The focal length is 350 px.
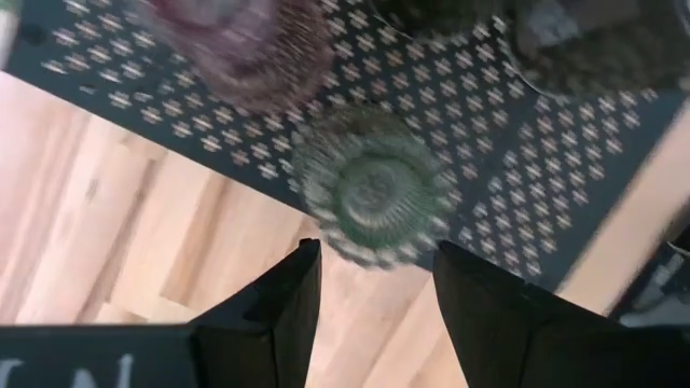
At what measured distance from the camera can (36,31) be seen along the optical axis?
0.540ft

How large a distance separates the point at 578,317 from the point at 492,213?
0.464 ft

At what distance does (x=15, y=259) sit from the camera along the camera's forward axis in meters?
0.330

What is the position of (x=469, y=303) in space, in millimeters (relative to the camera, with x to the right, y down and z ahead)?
(28, 25, 81)

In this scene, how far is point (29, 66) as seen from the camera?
0.550ft

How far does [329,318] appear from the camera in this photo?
35.8 centimetres

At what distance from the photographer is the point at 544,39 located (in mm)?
145

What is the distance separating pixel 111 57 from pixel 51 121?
19.9 centimetres

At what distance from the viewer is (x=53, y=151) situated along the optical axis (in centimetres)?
30.9

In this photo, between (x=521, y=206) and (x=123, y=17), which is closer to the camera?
(x=123, y=17)

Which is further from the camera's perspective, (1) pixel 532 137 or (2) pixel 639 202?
(2) pixel 639 202

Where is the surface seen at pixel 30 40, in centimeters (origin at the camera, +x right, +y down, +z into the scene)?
(-15.1, -7.5, 16.5)

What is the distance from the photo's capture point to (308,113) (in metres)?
0.179

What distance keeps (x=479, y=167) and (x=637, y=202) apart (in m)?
0.270

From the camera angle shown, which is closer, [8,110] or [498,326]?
[498,326]

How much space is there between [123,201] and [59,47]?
186mm

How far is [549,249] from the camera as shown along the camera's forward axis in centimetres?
20.2
